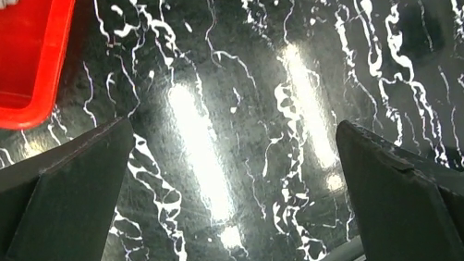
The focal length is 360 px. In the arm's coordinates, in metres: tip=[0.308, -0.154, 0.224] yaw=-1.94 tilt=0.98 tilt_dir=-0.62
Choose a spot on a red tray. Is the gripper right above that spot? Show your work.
Red tray: at (1, 55)
Where the gripper would land: (158, 114)
Offset right in the picture ≈ -0.132 m
Offset up in the picture ≈ 0.048 m
Picture right, in the arm's axes = (cos(yaw), sin(yaw)) = (cos(-1.94), sin(-1.94)) = (-0.361, -0.933)
Picture up, in the arm's axes = (-sin(yaw), cos(yaw)) = (0.933, -0.361)
Move = offset right · picture right + offset up · picture up = -0.132 · (-0.361, -0.933) + 0.048 · (0.933, -0.361) = (0.092, 0.106) m
New position = tip + move = (0.308, -0.154) + (0.092, 0.106) = (0.400, -0.048) m
Length of the move = √(0.092² + 0.106²) = 0.140 m
Lined up (within 0.02 m)? 0.140 ≥ 0.02, so no
